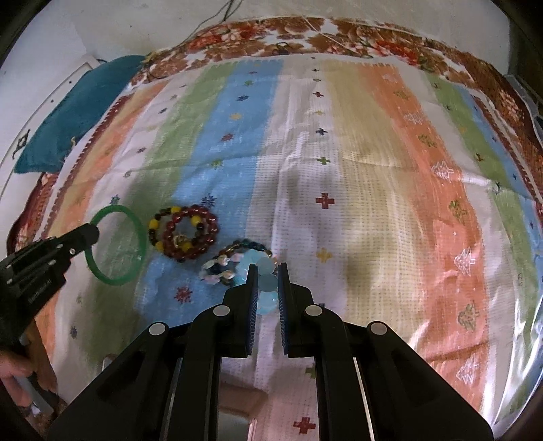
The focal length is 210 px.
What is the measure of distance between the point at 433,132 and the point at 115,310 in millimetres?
553

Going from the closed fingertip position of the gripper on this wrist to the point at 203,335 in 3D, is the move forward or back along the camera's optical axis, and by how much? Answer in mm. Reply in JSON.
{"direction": "back", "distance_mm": 70}

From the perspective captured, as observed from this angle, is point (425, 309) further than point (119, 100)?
No

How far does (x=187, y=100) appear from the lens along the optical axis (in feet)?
1.24

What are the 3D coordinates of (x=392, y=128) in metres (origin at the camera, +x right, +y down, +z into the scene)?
(0.189, -0.146, 0.261)

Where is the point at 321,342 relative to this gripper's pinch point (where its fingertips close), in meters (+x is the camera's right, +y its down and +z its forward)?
(0.015, 0.002, -0.072)

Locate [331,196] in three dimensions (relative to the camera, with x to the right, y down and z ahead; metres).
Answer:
(0.066, -0.027, 0.221)

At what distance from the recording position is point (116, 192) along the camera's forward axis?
0.29 meters

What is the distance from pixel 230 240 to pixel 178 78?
0.55 meters

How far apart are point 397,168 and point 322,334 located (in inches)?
9.60

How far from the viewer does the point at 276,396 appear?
5.51 inches

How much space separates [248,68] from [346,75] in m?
0.24

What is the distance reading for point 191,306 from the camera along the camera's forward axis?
192 mm

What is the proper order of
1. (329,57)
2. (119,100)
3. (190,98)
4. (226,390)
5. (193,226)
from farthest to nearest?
(119,100) > (329,57) > (190,98) > (193,226) > (226,390)

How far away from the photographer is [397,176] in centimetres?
22.1

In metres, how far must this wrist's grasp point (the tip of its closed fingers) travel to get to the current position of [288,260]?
0.07

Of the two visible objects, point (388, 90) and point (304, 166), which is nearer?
point (304, 166)

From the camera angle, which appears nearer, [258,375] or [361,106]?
[258,375]

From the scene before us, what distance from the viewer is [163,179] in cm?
28.2

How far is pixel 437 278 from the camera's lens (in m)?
0.17

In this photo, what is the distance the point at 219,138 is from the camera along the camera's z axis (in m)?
0.30

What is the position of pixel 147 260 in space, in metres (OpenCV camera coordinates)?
(-0.152, 0.047, 0.223)

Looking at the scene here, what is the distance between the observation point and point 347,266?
0.19 meters

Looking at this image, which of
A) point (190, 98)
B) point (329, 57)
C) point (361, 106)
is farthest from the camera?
point (329, 57)

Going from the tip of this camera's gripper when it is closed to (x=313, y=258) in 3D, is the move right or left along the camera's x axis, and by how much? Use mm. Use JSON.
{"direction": "right", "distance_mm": 39}

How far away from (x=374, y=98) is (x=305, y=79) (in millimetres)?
143

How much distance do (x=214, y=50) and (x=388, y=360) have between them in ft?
2.69
